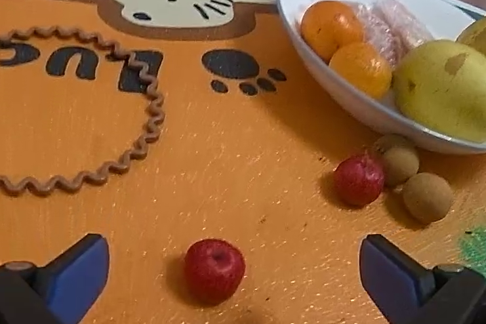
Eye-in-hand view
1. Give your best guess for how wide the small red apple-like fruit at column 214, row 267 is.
Width-wise, the small red apple-like fruit at column 214, row 267 comes in at 0.9 inches.
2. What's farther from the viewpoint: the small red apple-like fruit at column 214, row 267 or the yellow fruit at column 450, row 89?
Measured from the camera, the farther of the small red apple-like fruit at column 214, row 267 and the yellow fruit at column 450, row 89 is the yellow fruit.
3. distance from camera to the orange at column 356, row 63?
Along the camera's viewing axis, the orange at column 356, row 63 is 10.8 inches out.
